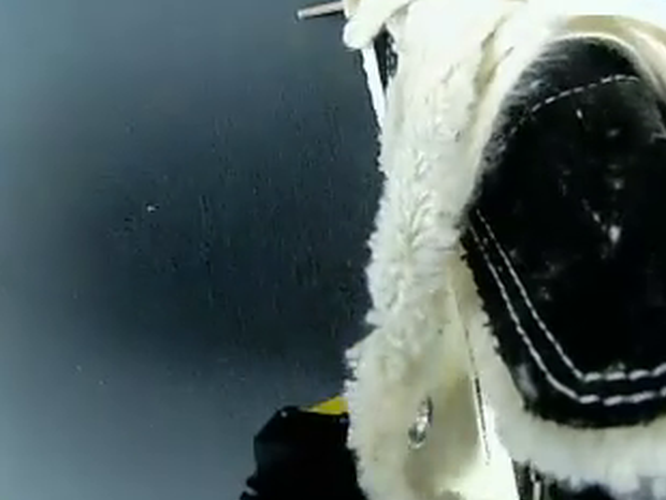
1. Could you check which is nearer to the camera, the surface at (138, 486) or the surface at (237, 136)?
The surface at (237, 136)
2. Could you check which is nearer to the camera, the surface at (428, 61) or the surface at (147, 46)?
The surface at (428, 61)
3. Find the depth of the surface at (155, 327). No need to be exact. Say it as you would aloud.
Nineteen centimetres
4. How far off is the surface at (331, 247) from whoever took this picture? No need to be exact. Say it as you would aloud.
Sixteen centimetres
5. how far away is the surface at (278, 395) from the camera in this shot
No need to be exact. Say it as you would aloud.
Eighteen centimetres
